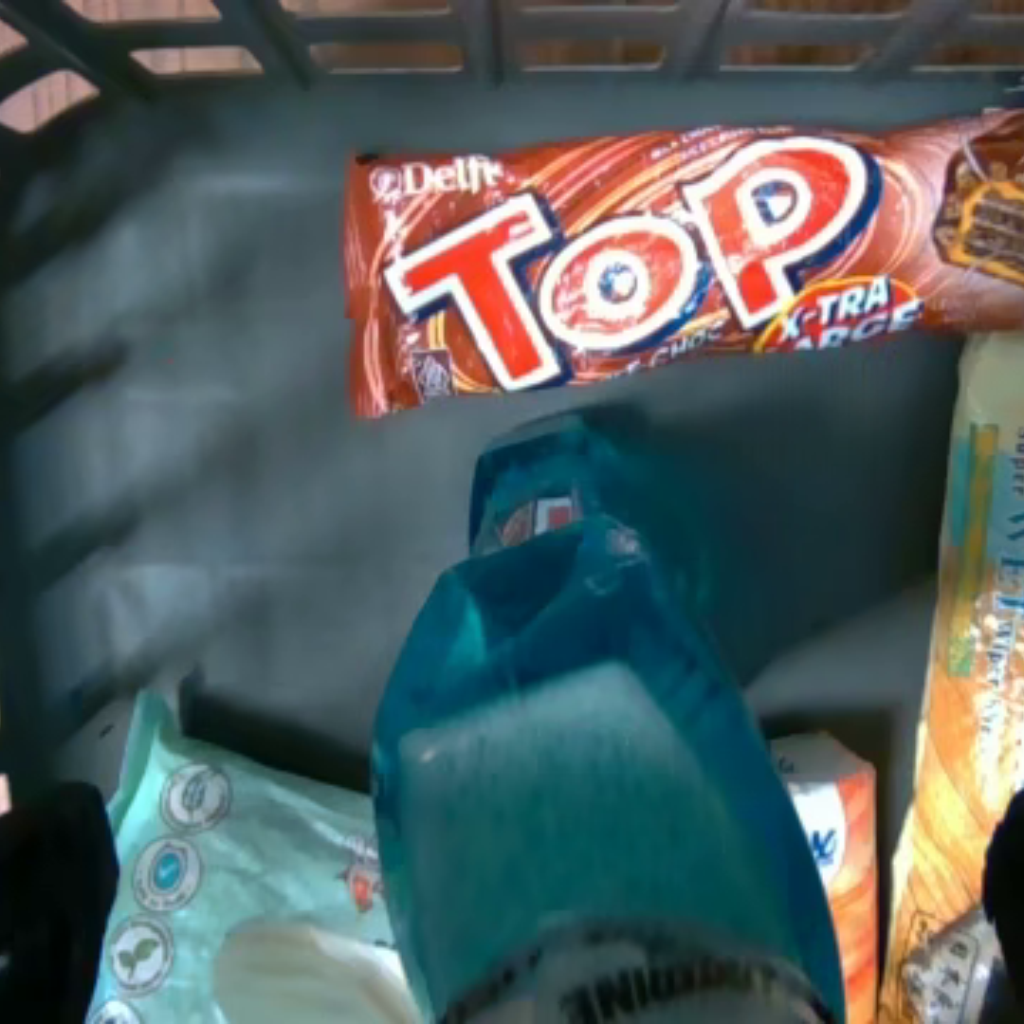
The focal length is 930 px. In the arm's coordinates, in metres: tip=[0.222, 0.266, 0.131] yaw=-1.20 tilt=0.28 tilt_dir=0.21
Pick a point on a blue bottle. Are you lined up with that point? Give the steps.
Blue bottle: pixel (581, 712)
Where the gripper would land: (517, 573)
Error right in the image ≈ 0.003 m
Error up in the image ≈ 0.021 m, ignoring height (the point only appears below the landing spot because of the viewpoint)
Image right, in the arm's axes = (cos(yaw), sin(yaw)) = (cos(-1.20), sin(-1.20)) = (0.362, -0.932)
Image up, in the arm's axes = (-sin(yaw), cos(yaw)) = (0.932, 0.362)
Move = error right × image right + error up × image up = 0.003 × (0.362, -0.932) + 0.021 × (0.932, 0.362) = (0.021, 0.005) m
Goal = tip + move = (0.222, 0.266) + (0.021, 0.005) = (0.243, 0.271) m
Distance to move = √(0.021² + 0.005²) = 0.022 m
Lined up (within 0.02 m)? 0.022 ≥ 0.02, so no
